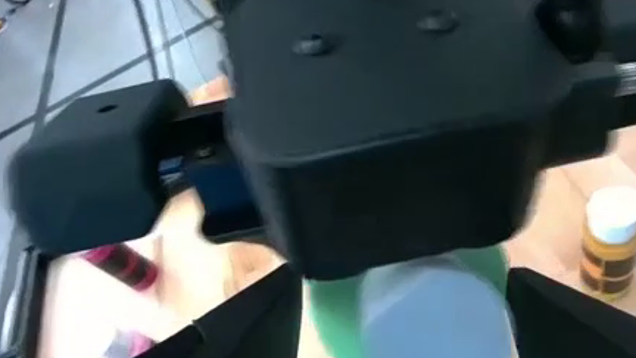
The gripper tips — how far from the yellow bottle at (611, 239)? 21.0 cm
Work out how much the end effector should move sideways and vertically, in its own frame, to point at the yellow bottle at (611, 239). 13.2 cm right, then 5.8 cm down
